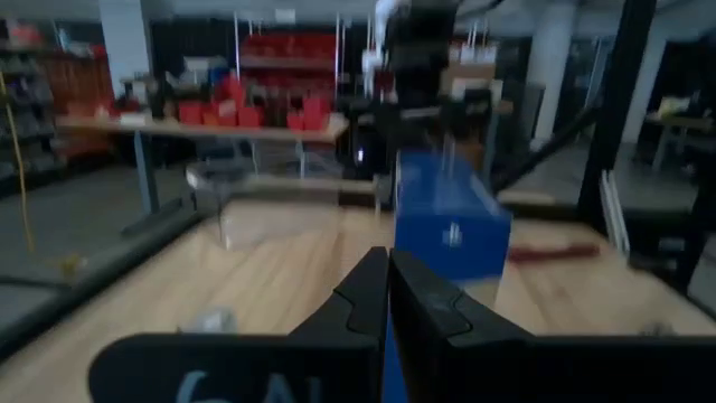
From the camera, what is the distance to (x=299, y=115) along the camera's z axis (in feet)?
7.204

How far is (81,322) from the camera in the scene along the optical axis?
1.245ft

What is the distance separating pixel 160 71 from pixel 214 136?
115.37 inches

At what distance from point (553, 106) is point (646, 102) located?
169.7cm

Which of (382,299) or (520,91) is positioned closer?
(382,299)

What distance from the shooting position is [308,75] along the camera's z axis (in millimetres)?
4130

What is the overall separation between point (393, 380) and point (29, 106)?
15.894 ft

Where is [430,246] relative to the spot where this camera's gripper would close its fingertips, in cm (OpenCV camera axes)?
(3.0, 0.5, 10.0)

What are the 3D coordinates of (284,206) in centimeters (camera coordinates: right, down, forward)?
(-12.6, 0.2, 60.2)

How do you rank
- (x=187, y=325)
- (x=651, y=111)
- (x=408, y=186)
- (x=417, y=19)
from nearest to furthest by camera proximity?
1. (x=408, y=186)
2. (x=187, y=325)
3. (x=417, y=19)
4. (x=651, y=111)

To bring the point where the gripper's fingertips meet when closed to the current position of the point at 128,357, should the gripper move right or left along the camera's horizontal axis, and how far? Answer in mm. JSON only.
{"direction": "left", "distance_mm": 32}

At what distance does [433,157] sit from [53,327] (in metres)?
0.422

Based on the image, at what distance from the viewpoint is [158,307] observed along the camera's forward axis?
41.0 cm

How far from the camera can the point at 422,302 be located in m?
0.073

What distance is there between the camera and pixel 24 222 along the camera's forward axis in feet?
9.011

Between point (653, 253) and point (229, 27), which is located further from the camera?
point (229, 27)

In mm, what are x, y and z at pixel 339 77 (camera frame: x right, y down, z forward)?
(-232, -1407, 4004)

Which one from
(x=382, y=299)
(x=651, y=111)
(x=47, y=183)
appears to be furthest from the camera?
(x=651, y=111)

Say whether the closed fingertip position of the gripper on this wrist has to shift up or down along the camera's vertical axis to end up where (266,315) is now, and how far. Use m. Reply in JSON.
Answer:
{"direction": "down", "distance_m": 0.105}

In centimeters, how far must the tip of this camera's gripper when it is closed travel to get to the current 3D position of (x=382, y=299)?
3.8

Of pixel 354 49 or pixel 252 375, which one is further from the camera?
pixel 354 49

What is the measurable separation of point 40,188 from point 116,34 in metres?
2.056

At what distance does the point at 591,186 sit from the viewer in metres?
0.703

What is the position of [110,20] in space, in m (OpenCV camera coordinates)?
(-2.963, -2.182, 4.241)

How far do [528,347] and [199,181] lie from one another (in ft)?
1.881

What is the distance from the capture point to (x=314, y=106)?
218.0 centimetres

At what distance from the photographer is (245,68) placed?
4294 millimetres
